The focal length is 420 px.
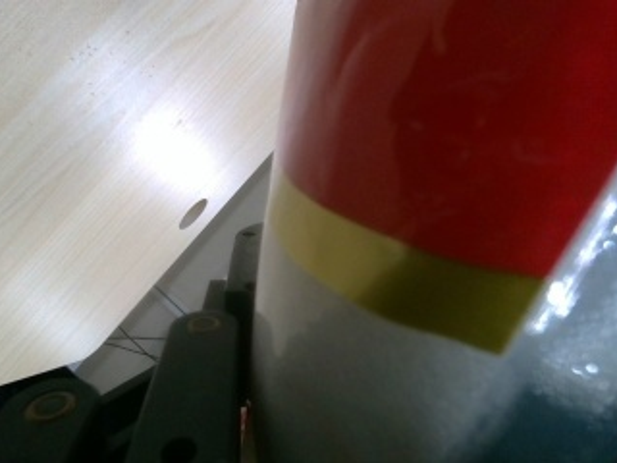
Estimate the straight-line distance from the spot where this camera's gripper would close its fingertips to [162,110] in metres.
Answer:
0.27

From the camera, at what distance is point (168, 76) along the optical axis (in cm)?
30.0

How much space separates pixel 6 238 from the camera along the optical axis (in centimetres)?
28.5

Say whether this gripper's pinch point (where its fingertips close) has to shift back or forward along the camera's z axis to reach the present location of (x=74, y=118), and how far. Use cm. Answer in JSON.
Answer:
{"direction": "forward", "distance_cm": 13.7}

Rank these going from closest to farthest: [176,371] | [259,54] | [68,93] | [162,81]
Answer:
[176,371] < [68,93] < [162,81] < [259,54]

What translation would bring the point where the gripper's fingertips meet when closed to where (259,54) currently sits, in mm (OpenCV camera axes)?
(-45, -170, 273)

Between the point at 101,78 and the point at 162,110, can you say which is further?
the point at 162,110

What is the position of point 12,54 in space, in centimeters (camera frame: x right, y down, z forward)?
(-13.9, -8.3, 18.4)

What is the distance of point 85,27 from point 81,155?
10.2 centimetres

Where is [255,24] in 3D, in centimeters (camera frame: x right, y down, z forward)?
(-4.4, -17.1, 34.2)

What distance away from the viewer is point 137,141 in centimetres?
33.1

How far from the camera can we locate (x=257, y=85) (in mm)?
429

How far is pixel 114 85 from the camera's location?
259 mm

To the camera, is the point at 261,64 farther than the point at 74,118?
Yes

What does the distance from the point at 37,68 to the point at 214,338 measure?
0.667 feet

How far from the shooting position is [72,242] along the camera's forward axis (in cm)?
36.7

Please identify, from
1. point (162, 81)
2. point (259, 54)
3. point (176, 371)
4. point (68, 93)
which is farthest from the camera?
point (259, 54)

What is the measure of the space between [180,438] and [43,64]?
8.67 inches

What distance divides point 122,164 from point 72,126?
0.277ft

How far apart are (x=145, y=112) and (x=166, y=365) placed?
28.7cm

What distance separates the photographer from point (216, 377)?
0.07 m

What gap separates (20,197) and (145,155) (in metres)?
0.12

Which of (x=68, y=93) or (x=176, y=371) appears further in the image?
(x=68, y=93)

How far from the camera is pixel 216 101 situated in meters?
0.39

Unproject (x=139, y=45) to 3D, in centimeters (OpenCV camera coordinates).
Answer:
(-10.5, -11.5, 25.0)

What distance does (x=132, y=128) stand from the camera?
1.019ft
